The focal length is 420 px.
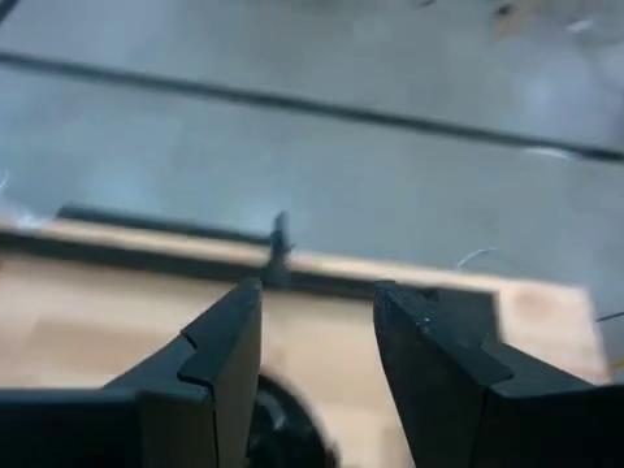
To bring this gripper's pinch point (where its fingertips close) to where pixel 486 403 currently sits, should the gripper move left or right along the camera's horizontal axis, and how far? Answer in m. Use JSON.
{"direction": "right", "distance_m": 0.019}

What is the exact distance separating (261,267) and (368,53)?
5.699 feet

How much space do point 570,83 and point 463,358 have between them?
2.307m

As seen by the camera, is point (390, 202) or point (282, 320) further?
point (390, 202)

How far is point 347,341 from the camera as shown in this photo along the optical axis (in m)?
0.395

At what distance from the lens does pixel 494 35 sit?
6.750ft

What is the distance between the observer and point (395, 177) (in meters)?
1.562

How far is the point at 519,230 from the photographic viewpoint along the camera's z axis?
1518 mm

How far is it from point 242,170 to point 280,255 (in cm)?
113.5

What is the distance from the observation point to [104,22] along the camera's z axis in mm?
1783

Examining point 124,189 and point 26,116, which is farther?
point 26,116

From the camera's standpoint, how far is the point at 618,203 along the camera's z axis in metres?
1.641

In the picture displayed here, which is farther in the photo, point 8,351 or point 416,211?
point 416,211

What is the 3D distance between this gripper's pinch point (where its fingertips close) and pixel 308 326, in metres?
0.295

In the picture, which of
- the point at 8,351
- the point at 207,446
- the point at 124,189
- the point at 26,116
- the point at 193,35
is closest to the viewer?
the point at 207,446

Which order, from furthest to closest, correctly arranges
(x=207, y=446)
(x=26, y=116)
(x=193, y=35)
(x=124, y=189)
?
(x=193, y=35) → (x=26, y=116) → (x=124, y=189) → (x=207, y=446)

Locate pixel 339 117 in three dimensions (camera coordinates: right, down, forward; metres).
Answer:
(0.108, -0.460, 1.676)

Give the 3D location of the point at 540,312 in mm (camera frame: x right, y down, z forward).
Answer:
(231, 80, 438)

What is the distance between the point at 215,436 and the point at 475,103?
1.980 meters

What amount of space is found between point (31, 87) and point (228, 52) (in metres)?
0.783

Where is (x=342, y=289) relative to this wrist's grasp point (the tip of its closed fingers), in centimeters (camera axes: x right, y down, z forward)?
(2.3, 3.4, 29.4)

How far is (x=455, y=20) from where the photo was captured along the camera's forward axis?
6.829ft

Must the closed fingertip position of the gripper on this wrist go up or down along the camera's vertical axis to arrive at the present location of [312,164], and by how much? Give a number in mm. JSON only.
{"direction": "up", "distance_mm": 271}

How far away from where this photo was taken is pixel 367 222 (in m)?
1.445

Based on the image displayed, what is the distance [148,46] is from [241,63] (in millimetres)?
400

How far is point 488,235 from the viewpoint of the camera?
4.884 feet

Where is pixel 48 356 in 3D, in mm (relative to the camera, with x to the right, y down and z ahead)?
(-228, 106, 352)
